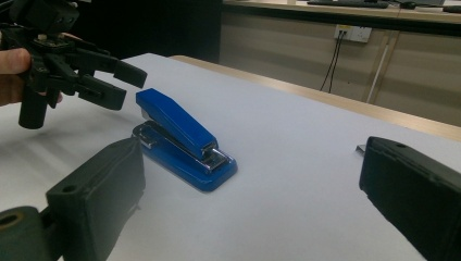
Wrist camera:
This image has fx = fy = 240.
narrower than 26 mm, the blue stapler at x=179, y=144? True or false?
False.
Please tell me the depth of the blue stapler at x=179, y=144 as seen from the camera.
24.6 cm.
